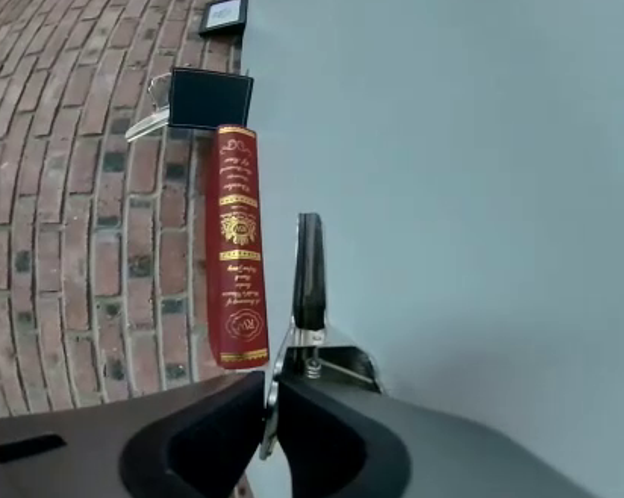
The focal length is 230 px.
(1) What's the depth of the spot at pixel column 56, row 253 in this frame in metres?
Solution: 0.243 meters
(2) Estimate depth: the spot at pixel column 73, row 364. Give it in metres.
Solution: 0.235 meters
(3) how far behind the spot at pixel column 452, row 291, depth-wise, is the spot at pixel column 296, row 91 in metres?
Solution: 0.096 meters
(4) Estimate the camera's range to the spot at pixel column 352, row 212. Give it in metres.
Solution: 0.117 meters
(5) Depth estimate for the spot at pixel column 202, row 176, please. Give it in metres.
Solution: 0.382 meters
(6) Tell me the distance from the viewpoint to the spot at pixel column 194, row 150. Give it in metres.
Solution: 0.378 meters
